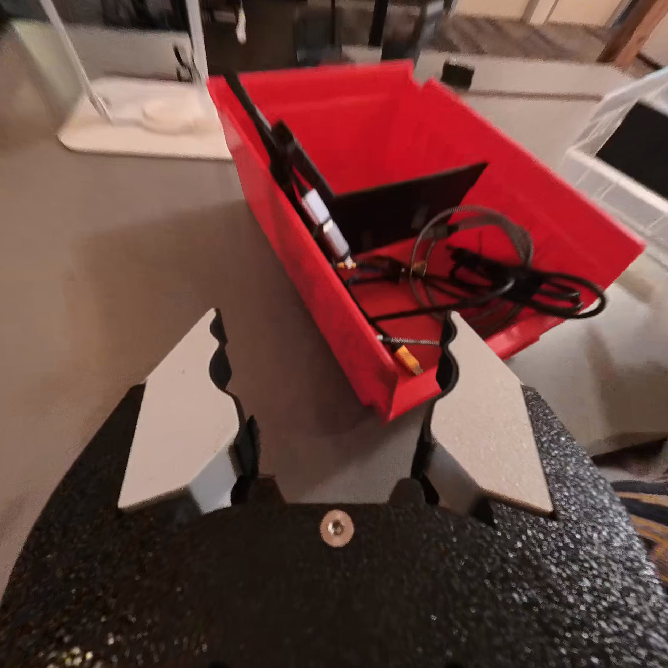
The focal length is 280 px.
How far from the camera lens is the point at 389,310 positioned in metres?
0.261

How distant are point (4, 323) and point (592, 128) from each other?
643 mm

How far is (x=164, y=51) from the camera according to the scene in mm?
455

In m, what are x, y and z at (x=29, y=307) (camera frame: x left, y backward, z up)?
(0.246, -0.226, 0.021)

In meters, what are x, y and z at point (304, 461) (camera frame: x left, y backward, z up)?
(0.021, -0.197, -0.090)

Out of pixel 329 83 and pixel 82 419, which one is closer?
pixel 82 419

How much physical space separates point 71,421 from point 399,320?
0.260m

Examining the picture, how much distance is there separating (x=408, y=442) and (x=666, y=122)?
0.544m

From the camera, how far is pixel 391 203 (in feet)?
0.761

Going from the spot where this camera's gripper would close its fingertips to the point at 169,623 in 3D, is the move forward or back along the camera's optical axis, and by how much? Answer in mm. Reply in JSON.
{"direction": "back", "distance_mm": 113}

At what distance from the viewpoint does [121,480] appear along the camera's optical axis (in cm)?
6.0

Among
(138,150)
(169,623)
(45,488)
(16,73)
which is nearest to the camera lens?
(169,623)

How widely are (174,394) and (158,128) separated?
1.349 ft

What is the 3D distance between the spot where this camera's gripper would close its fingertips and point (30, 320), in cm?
24.9

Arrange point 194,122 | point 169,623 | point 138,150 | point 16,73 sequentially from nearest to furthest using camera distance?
point 169,623 → point 138,150 → point 194,122 → point 16,73

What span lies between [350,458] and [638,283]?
39.1 centimetres

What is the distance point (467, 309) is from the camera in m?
0.271

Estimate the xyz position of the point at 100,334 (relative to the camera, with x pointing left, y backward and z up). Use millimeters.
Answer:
(185, -222, 0)

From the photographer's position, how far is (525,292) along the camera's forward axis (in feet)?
0.727

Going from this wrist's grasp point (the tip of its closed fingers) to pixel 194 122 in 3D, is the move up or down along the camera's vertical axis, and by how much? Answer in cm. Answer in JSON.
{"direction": "up", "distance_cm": 25.2}

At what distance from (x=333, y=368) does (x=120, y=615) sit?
7.63 inches

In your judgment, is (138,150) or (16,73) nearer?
(138,150)

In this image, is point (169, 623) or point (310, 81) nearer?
point (169, 623)

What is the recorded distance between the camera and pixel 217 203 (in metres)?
0.306

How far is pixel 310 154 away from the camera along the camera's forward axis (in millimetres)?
298

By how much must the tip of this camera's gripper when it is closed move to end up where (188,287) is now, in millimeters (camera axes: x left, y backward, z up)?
(130, -99, 26)

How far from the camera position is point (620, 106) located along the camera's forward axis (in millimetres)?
353
